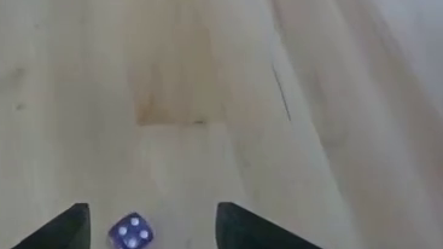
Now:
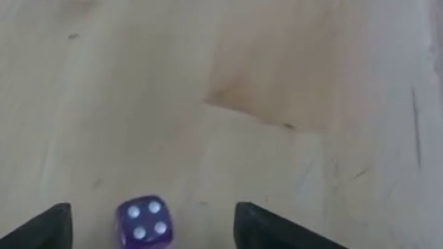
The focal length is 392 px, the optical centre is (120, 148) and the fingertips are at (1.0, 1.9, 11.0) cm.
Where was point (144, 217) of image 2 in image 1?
[130, 231]
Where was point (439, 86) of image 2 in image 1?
[288, 56]
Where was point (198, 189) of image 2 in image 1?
[158, 194]
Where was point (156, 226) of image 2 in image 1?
[140, 234]
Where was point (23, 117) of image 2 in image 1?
[10, 186]
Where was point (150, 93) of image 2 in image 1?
[95, 132]
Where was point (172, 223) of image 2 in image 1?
[150, 228]
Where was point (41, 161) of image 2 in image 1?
[39, 215]
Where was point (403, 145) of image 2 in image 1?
[278, 113]
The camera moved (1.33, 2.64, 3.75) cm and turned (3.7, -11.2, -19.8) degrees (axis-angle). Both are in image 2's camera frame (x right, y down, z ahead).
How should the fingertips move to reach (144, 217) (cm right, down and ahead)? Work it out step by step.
Match in image 1: (130, 231)
Lens distortion: small
Without the rotation = (130, 231) rotated by (-3.7, 11.2, 19.8) degrees = (173, 271)
Shift in y = 271 - 217 = 54 px
Pixels from centre = 271 - 148 = 123 px
Depth = (focal length · move down - pixels from centre · move ahead) / shift = (392 · 2.64 - 123 · 3.75) / 54 = (1034.88 - 461.25) / 54 = 573.63 / 54 = 10.6 cm
Right of the camera = (x - centre x) · depth / focal length = (144 - 120) · 10.6 / 392 = 0.6 cm
Down from the camera = (y - centre y) · depth / focal length = (217 - 148) · 10.6 / 392 = 1.9 cm
From the fingertips = (right, down, depth) - fingertips = (0.6, 1.9, 10.6) - (1.0, 1.9, 11.0) = (-0.4, 0.0, -0.4) cm
Between the fingers? yes
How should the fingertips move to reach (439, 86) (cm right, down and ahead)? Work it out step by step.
Match in image 1: (288, 56)
Lens distortion: small
Without the rotation = (288, 56) rotated by (-3.7, 11.2, 19.8) degrees = (405, 156)
Shift in y = 156 - 86 = 70 px
Pixels from centre = 156 - 148 = 8 px
Depth = (focal length · move down - pixels from centre · move ahead) / shift = (392 · 2.64 - 8 · 3.75) / 70 = (1034.88 - 30) / 70 = 1004.88 / 70 = 14.4 cm
Right of the camera ≈ 11.9 cm
Down from the camera ≈ -2.3 cm
From the fingertips = (right, down, depth) - fingertips = (11.9, -2.3, 14.4) - (1.0, 1.9, 11.0) = (10.9, -4.2, 3.4) cm
Between the fingers? no
